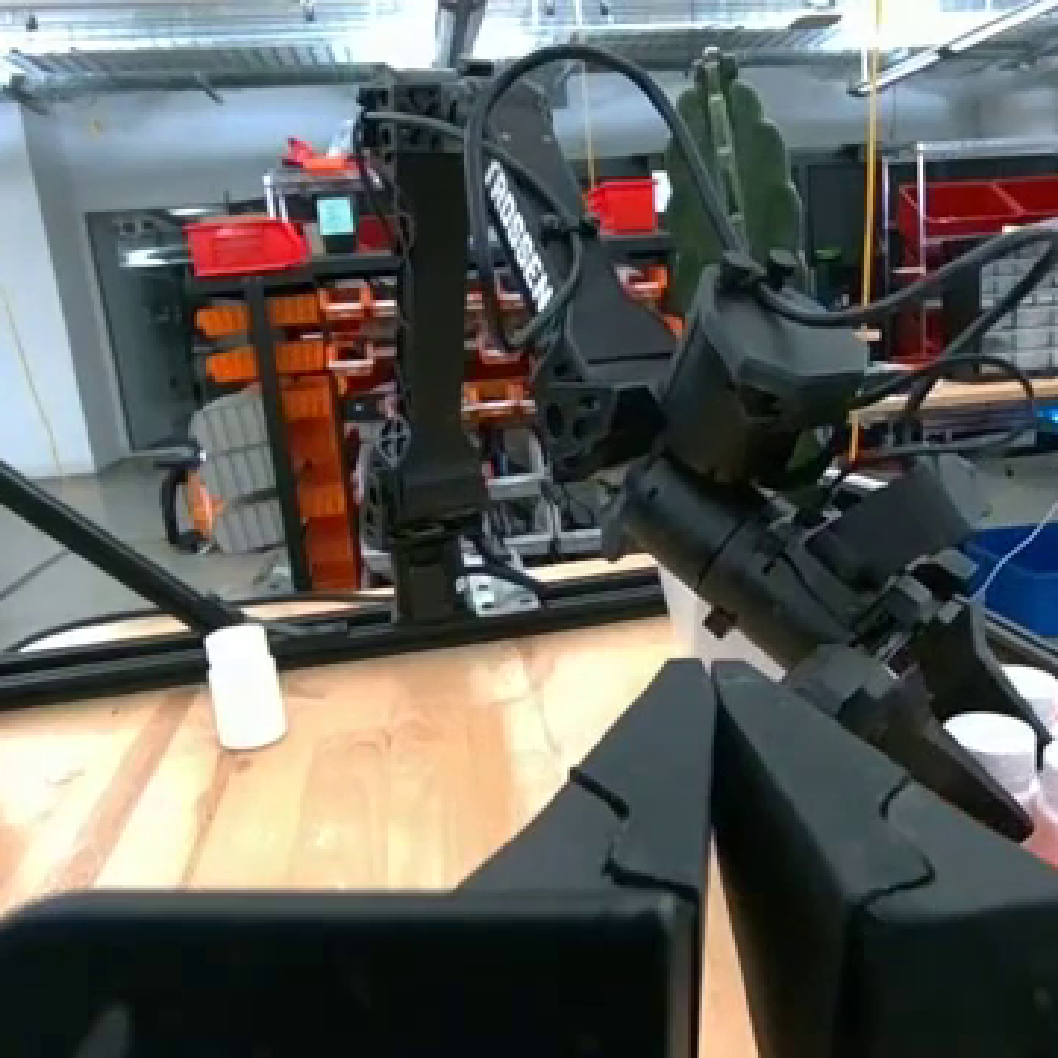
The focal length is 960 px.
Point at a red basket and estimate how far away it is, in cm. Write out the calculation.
Location: (242, 245)
Opposite edges: (193, 250), (305, 242)
Size in pixels = √((305 - 193)² + (250 - 242)²) = 112 px
Actual size ≈ 28.7 cm
Distance = focal length × actual size / size in pixels = 960 × 28.7 / 112 = 246.0 cm
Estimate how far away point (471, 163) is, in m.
0.462
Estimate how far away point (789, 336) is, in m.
0.361
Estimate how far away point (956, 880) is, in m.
0.059
